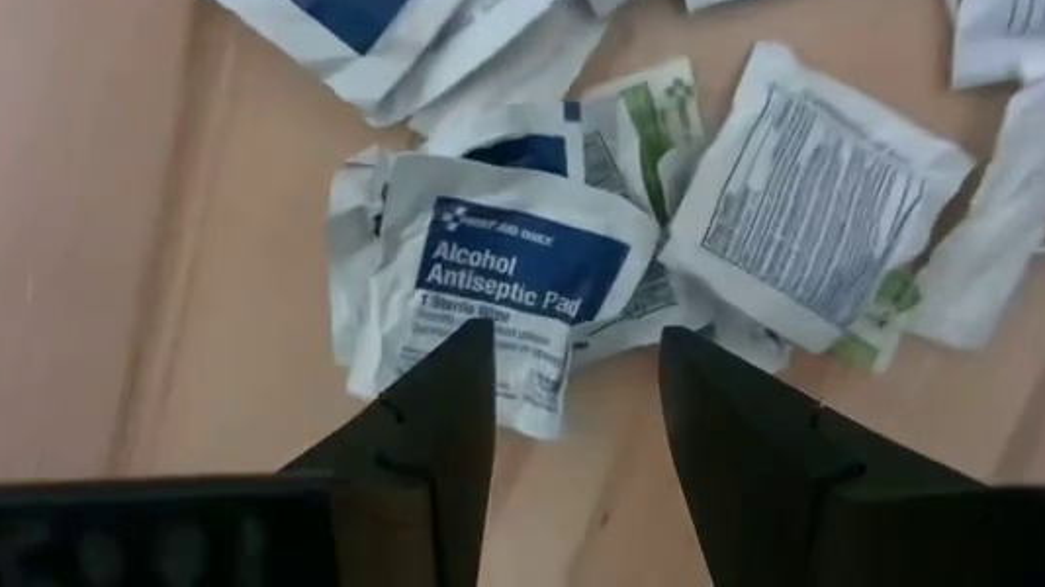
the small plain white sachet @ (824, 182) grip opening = 44mm.
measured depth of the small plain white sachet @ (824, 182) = 117mm.
